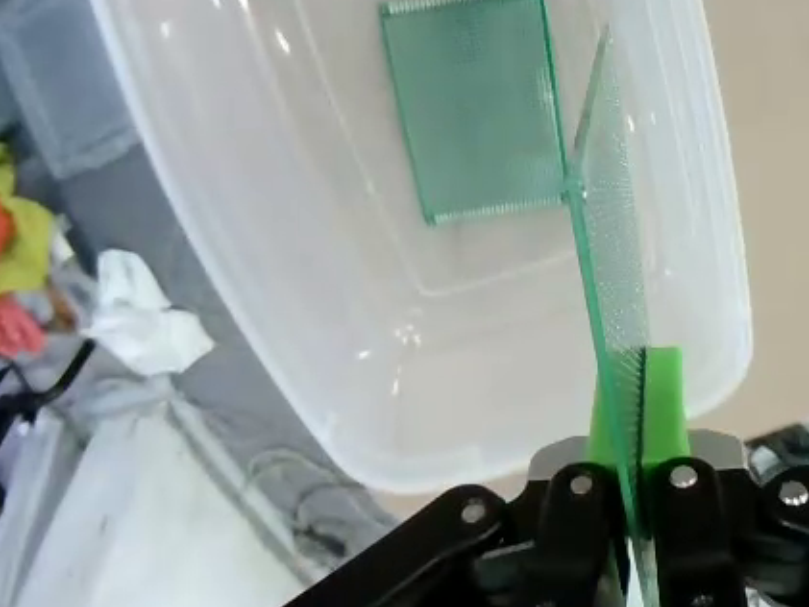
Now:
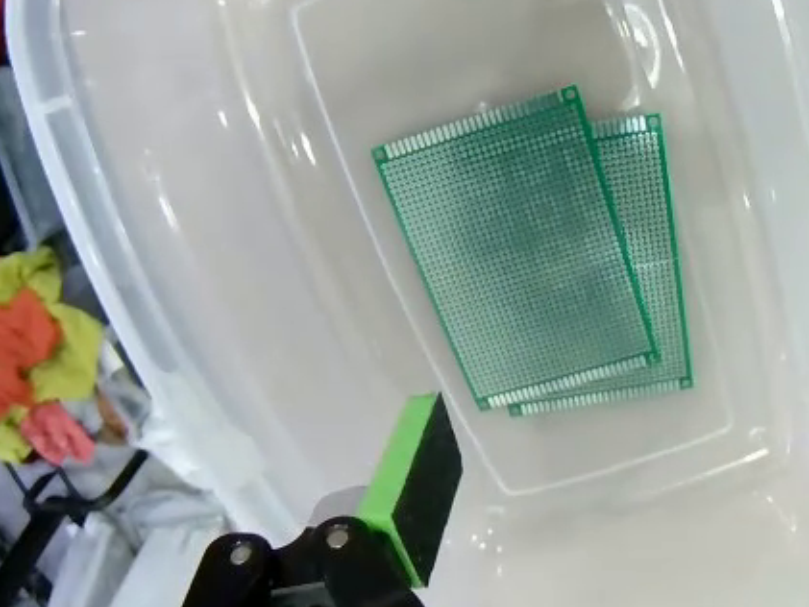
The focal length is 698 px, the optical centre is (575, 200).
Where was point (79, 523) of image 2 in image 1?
[31, 420]
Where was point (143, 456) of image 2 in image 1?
[90, 345]
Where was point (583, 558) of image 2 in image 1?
[489, 359]
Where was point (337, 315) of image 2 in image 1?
[293, 140]
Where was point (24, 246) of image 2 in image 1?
out of view
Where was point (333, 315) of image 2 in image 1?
[290, 141]
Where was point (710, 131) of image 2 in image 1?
out of view
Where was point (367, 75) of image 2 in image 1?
out of view
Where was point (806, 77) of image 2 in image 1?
out of view
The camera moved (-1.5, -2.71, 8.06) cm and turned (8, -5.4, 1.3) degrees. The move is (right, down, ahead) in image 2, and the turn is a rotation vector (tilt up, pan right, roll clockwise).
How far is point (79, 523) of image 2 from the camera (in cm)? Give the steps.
Same point in image 1: (31, 420)
Lens distortion: too large to triangulate
Depth by eye ≈ 139.1 cm
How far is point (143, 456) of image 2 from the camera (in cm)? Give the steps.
Same point in image 1: (90, 345)
Lens distortion: too large to triangulate
Depth by eye ≈ 135.5 cm
